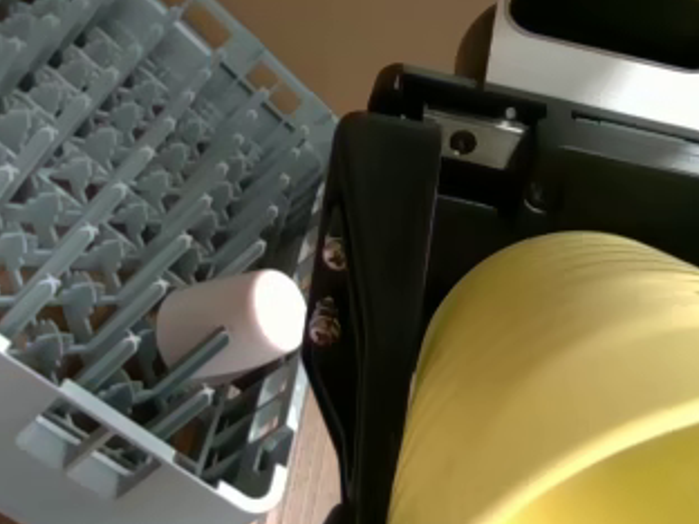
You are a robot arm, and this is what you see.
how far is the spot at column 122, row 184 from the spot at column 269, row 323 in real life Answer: 6.9in
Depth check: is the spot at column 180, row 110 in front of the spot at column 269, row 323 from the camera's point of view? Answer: No
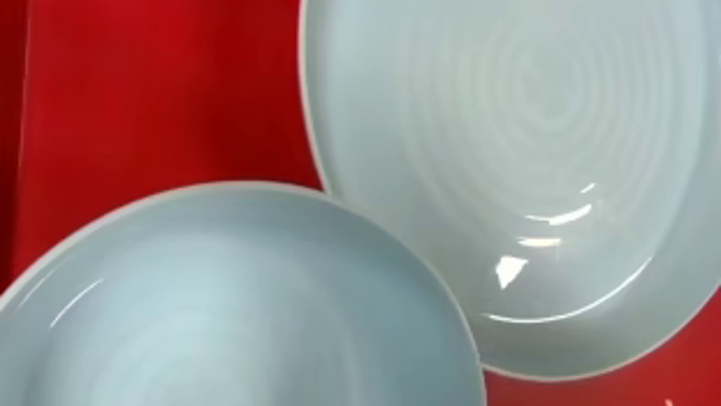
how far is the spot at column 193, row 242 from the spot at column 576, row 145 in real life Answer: 5.2in
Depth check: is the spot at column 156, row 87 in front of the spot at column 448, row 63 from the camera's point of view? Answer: Yes
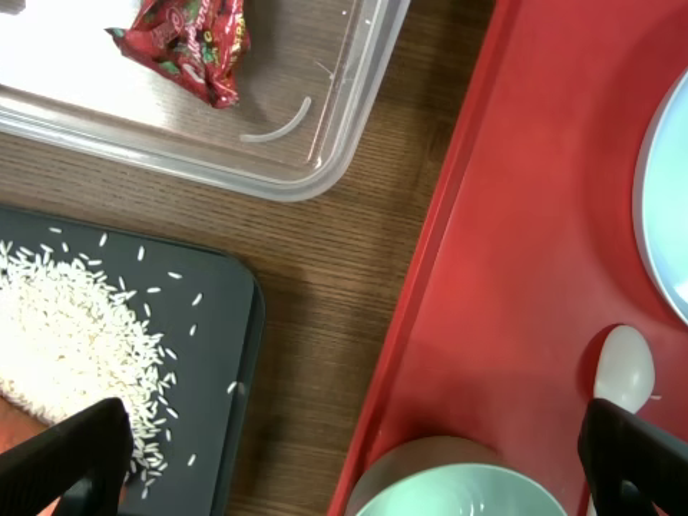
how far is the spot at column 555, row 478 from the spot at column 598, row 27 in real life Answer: 9.5in
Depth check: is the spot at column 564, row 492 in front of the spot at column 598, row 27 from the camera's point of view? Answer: No
